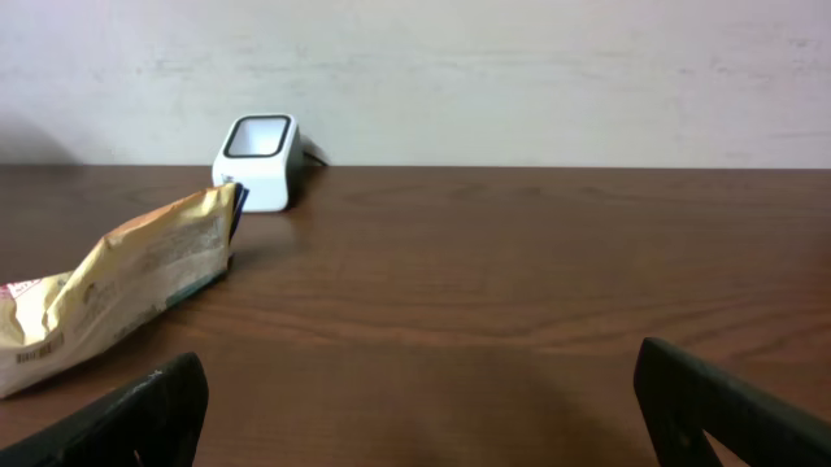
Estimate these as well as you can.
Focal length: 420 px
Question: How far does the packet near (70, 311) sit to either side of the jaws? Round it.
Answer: 23 centimetres left

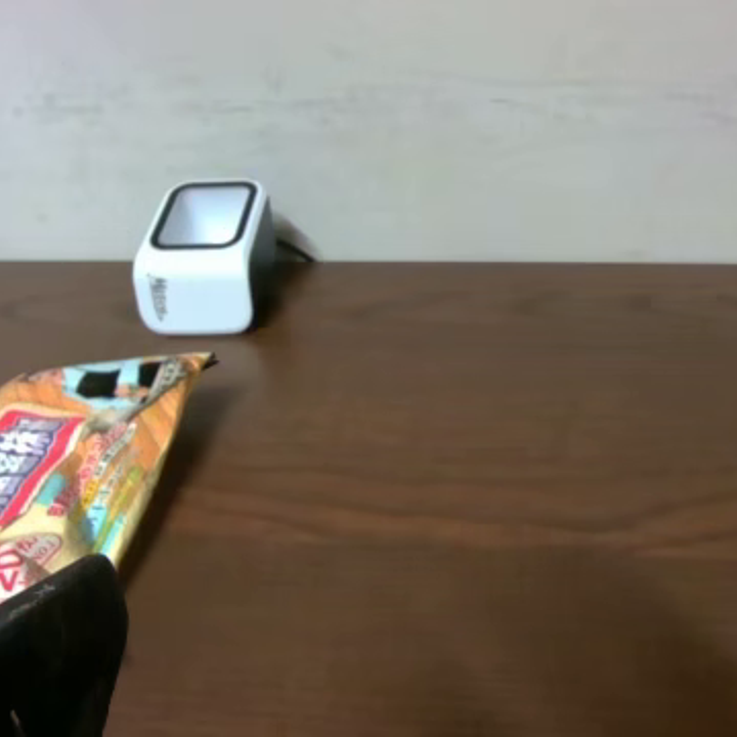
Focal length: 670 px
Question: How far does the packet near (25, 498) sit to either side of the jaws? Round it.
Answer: 19 centimetres left

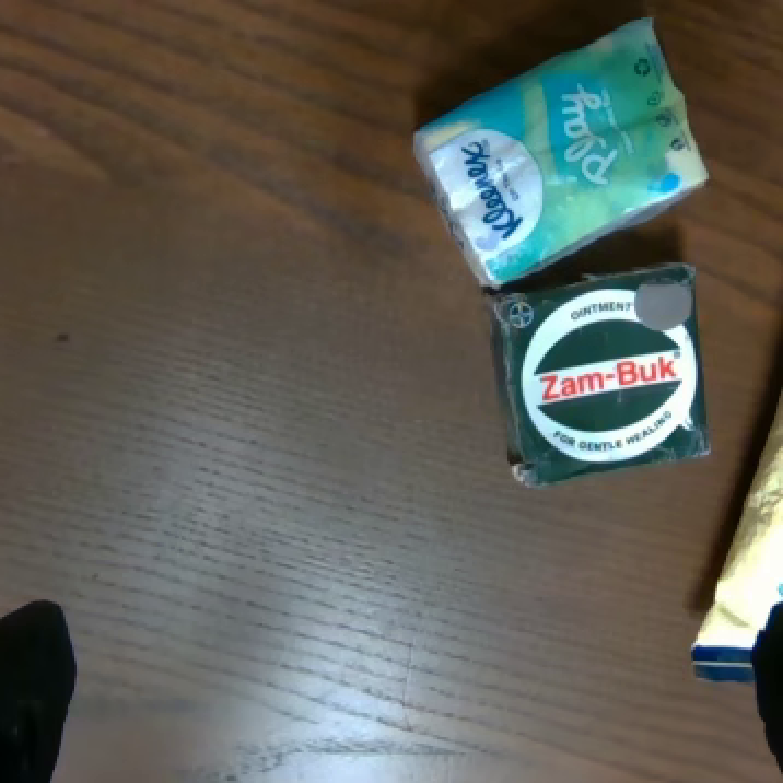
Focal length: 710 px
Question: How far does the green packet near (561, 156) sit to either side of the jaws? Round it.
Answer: 4 centimetres right

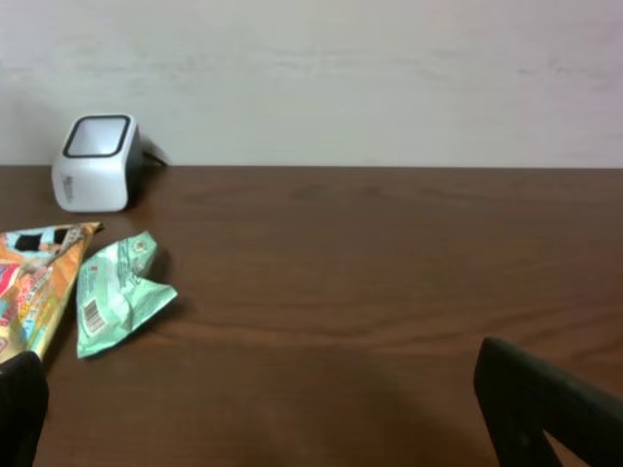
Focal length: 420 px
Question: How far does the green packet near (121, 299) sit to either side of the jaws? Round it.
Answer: 10 centimetres left

